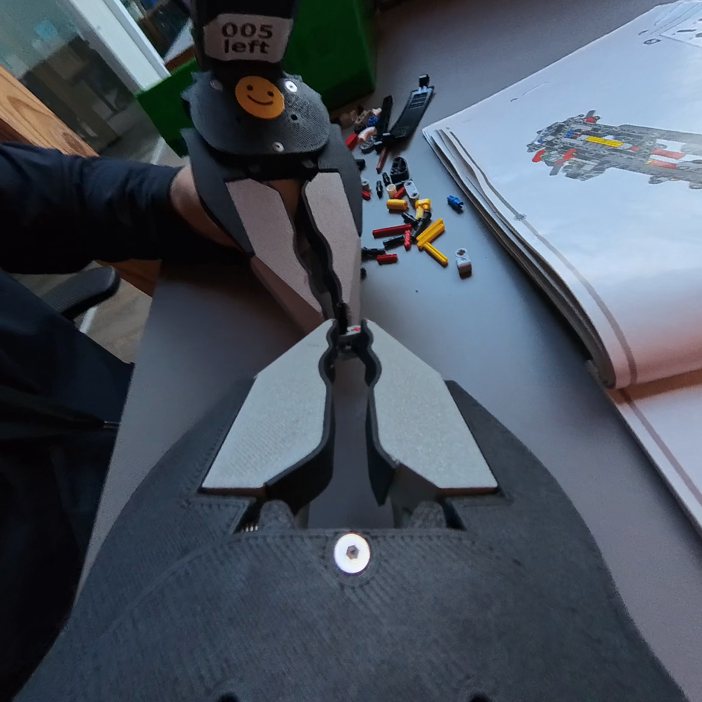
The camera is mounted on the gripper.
<question>The surface at (111, 508) vs the surface at (691, 633): how much deeper into the scene is the first in millimeters? Number only.</question>
<answer>117</answer>
<question>which of the surface at (410, 248) and the surface at (422, 340) does the camera see from farther away</question>
<answer>surface at (410, 248)</answer>
<question>In this image, which is closer: the surface at (642, 558) or the surface at (3, 604)?</question>
<answer>surface at (642, 558)</answer>
<question>Distance between the surface at (111, 508) and the surface at (3, 604) please
Answer in millimeters. Number only.</question>
<answer>95</answer>
<question>Estimate the camera's range to the surface at (18, 653). Answer in millimeters. Number only.</question>
<answer>213</answer>
